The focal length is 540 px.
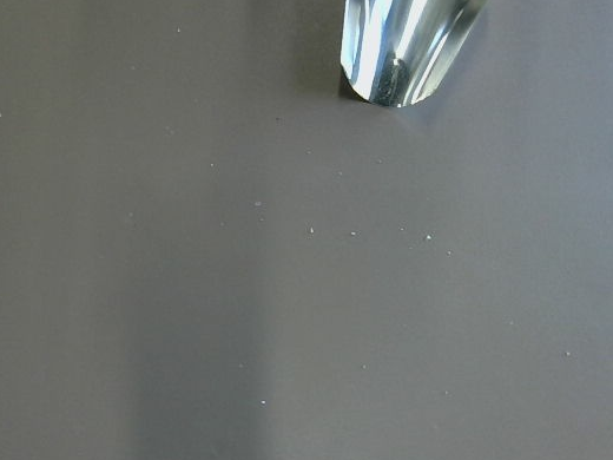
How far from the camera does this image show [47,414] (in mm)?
381

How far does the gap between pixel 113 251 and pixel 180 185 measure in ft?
0.220

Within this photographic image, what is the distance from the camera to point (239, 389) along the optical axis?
38.1 centimetres

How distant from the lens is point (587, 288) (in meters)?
0.382

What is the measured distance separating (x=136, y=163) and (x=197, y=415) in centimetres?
18.4

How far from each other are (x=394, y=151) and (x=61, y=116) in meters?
0.242

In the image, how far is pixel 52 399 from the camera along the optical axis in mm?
381

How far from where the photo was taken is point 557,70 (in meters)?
0.390

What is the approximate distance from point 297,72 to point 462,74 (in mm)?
119

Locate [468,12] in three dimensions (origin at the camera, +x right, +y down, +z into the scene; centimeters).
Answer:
(11.2, -15.1, 37.7)

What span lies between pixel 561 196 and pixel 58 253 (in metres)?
0.359

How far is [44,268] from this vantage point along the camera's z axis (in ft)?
1.264

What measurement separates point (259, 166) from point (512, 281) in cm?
19.4

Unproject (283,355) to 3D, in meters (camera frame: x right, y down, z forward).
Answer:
(-0.016, 0.088, 0.382)

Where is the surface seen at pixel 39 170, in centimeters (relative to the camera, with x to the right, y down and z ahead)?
(-19.3, -4.3, 38.9)

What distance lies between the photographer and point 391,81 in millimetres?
379

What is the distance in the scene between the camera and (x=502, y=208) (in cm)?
38.6

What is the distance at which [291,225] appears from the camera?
38.6 centimetres
